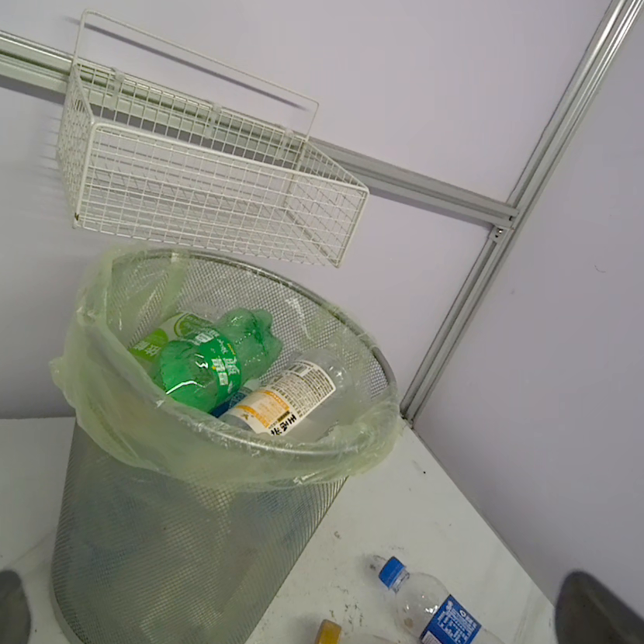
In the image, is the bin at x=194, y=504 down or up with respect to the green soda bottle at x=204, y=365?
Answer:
down
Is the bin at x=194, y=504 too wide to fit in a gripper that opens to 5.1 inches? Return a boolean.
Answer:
True
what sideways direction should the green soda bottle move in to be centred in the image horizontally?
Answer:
right
